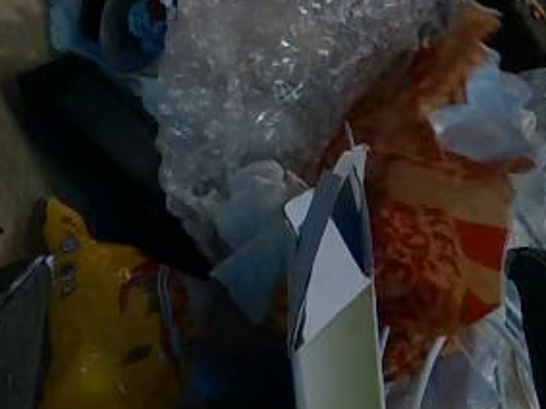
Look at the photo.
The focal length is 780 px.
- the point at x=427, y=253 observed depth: 10.1 in
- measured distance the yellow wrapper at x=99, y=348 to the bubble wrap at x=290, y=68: 4.3 in
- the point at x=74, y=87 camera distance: 9.5 in
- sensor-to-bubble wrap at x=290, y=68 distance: 10.1 in
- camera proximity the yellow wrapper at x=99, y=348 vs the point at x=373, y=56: the yellow wrapper at x=99, y=348
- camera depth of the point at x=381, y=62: 10.8 in
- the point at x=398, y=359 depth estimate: 10.4 in
